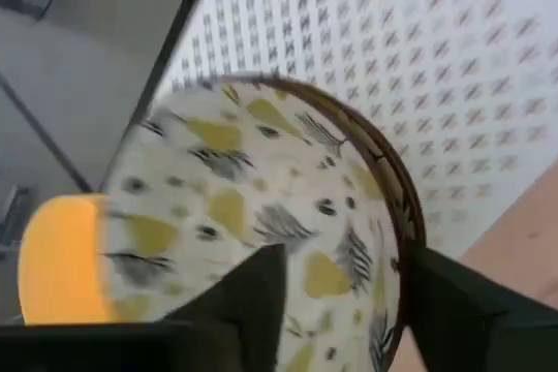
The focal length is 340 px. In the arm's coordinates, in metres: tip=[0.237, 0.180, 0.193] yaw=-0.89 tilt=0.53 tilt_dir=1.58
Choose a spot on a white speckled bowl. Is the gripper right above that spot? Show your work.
White speckled bowl: pixel (251, 216)
Where the gripper would land: (382, 223)
Error right in the image ≈ -0.034 m
Error up in the image ≈ 0.008 m
Image right, in the arm's axes = (cos(yaw), sin(yaw)) = (cos(-0.89), sin(-0.89)) = (0.629, -0.777)
Image up, in the arm's axes = (-sin(yaw), cos(yaw)) = (0.777, 0.629)
Move = error right × image right + error up × image up = -0.034 × (0.629, -0.777) + 0.008 × (0.777, 0.629) = (-0.015, 0.031) m
Goal = tip + move = (0.237, 0.180) + (-0.015, 0.031) = (0.222, 0.211) m
Distance to move = √((-0.015)² + 0.031²) = 0.034 m
Lined up (within 0.02 m)? 0.034 ≥ 0.02, so no
